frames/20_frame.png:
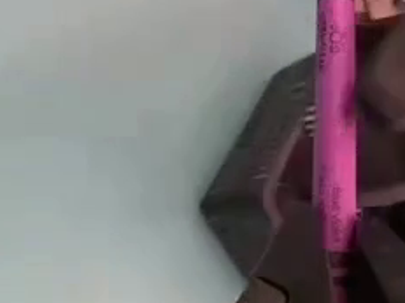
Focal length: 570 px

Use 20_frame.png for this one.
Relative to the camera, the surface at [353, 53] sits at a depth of 11.3 cm.
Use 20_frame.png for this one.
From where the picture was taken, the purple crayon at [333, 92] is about 10.9 cm away.
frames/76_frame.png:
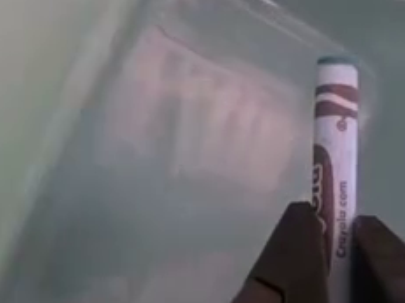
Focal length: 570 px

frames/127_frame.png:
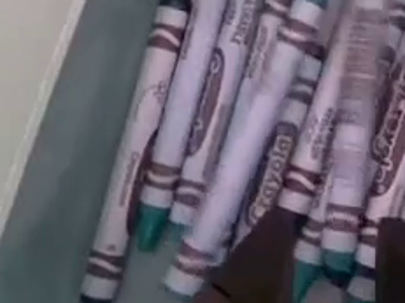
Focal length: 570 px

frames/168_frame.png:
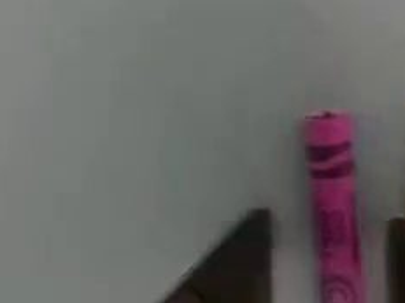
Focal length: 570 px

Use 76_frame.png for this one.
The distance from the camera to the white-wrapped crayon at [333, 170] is 11.7 cm.
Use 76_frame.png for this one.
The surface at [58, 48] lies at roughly 16.0 cm from the camera.
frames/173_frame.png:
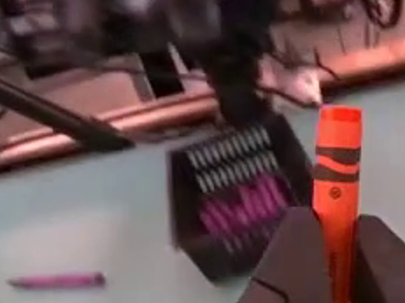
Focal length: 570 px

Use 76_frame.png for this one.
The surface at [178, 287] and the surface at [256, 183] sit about 4.1 cm from each other.
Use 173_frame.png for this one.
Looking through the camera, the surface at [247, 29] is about 38.9 cm away.
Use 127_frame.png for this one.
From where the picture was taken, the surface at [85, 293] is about 14.2 cm away.
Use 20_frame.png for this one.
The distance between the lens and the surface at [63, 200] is 22.7 cm.
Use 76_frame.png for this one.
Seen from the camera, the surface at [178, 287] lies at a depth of 17.6 cm.
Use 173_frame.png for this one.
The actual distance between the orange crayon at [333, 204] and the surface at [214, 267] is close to 31.9 cm.
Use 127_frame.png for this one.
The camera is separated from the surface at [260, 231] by 9.5 cm.
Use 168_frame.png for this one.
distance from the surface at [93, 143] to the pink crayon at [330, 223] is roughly 4.2 cm
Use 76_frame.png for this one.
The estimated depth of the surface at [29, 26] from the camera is 15.7 cm.
